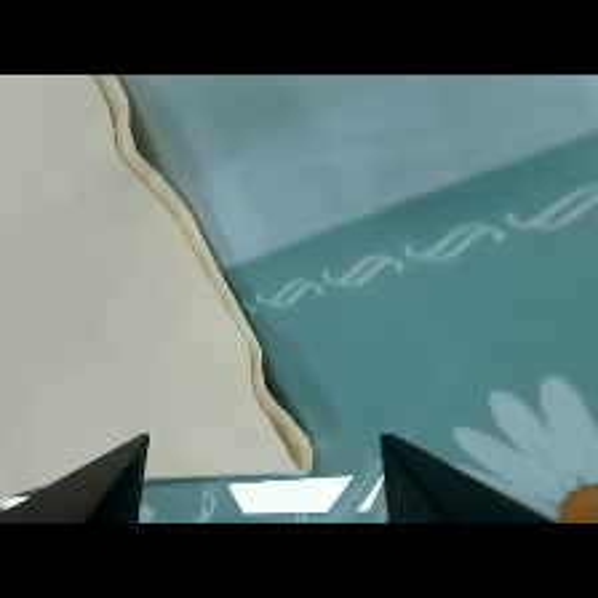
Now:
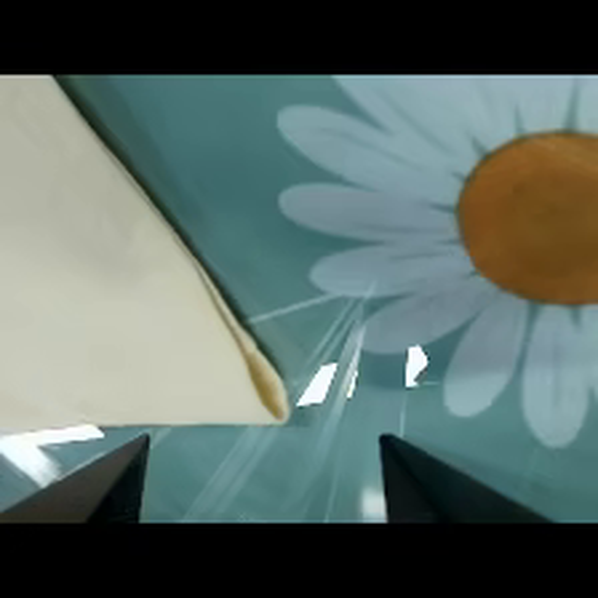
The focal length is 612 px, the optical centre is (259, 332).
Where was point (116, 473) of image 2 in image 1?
on the gripper
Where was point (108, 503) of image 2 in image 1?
on the gripper
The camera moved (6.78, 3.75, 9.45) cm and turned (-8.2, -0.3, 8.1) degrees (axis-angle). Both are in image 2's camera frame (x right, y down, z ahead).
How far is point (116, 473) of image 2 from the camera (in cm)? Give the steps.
Match in image 1: it moves with the camera, so can't triangulate
Estimated depth ≈ 16.0 cm
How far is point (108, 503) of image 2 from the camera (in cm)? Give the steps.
Match in image 1: it moves with the camera, so can't triangulate
Estimated depth ≈ 15.4 cm
